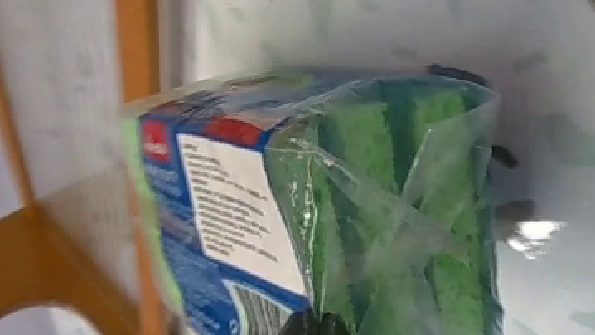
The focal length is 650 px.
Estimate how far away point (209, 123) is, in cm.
15.0
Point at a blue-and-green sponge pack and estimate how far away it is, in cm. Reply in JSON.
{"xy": [328, 228], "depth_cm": 13.6}
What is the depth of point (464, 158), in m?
0.152
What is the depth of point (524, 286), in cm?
21.1
